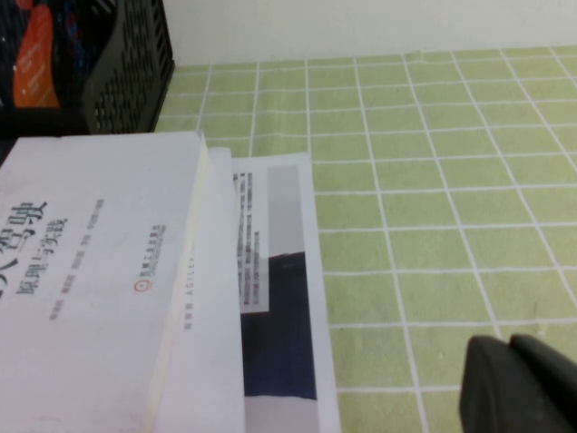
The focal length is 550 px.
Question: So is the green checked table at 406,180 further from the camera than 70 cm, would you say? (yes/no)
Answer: no

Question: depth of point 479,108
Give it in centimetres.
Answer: 47.4 cm.

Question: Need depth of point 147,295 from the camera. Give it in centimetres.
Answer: It's roughly 21.4 cm from the lens.

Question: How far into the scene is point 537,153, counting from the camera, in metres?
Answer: 0.421 m from the camera.

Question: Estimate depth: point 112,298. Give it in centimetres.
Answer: 21.3 cm or so.

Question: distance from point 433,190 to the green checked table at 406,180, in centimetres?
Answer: Straight line: 2.1 cm.

